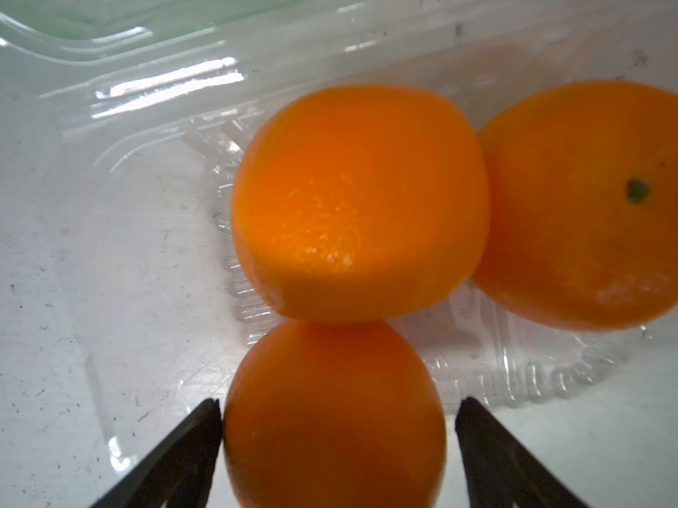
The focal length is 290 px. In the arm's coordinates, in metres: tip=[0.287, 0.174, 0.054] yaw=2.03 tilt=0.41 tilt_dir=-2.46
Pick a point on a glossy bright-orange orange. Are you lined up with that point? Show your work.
Glossy bright-orange orange: pixel (360, 201)
Going straight down, the gripper lands at: (350, 354)
Offset right in the image ~ 0.006 m
Offset up in the image ~ 0.063 m
Image right, in the arm's axes = (cos(yaw), sin(yaw)) = (cos(2.03), sin(2.03)) = (-0.443, 0.896)
Image up, in the arm's axes = (-sin(yaw), cos(yaw)) = (-0.896, -0.443)
Move = offset right * image right + offset up * image up = 0.006 * (-0.443, 0.896) + 0.063 * (-0.896, -0.443) = (-0.059, -0.023) m
Goal = tip + move = (0.287, 0.174) + (-0.059, -0.023) = (0.228, 0.151) m
Length of the move = sqrt((-0.059)**2 + (-0.023)**2) = 0.063 m
Lined up (within 0.02 m)? 0.063 >= 0.02, so no
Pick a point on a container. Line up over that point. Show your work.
Container: pixel (162, 86)
Going straight down, the gripper lands at: (350, 354)
Offset right in the image ~ -0.090 m
Offset up in the image ~ 0.119 m
Image right, in the arm's axes = (cos(yaw), sin(yaw)) = (cos(2.03), sin(2.03)) = (-0.443, 0.896)
Image up, in the arm's axes = (-sin(yaw), cos(yaw)) = (-0.896, -0.443)
Move = offset right * image right + offset up * image up = -0.090 * (-0.443, 0.896) + 0.119 * (-0.896, -0.443) = (-0.067, -0.133) m
Goal = tip + move = (0.287, 0.174) + (-0.067, -0.133) = (0.220, 0.041) m
Length of the move = sqrt((-0.067)**2 + (-0.133)**2) = 0.149 m
Lined up before moving (within 0.02 m)? 0.149 >= 0.02, so no
